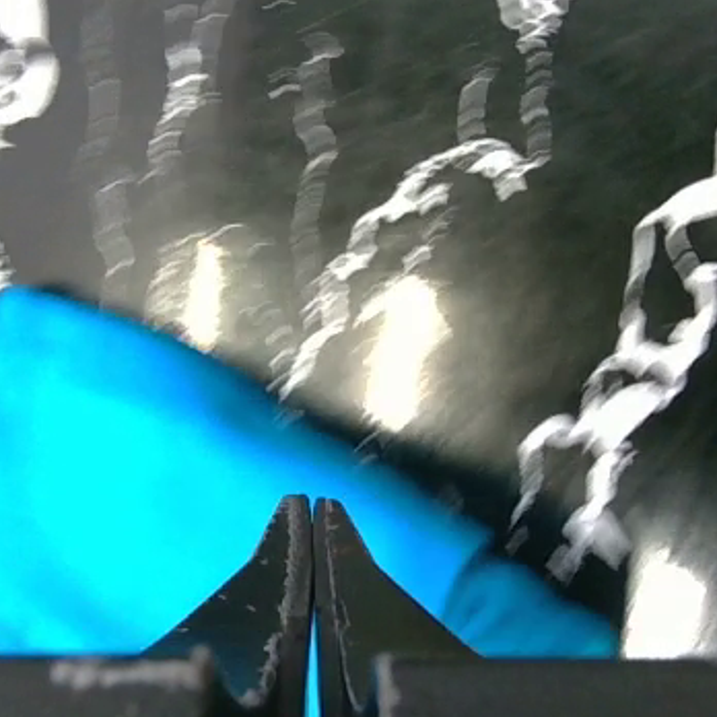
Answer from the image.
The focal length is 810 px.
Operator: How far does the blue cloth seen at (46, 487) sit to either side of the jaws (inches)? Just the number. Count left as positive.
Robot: 3.1
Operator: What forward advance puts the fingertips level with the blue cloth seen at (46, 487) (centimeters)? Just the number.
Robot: 5.4
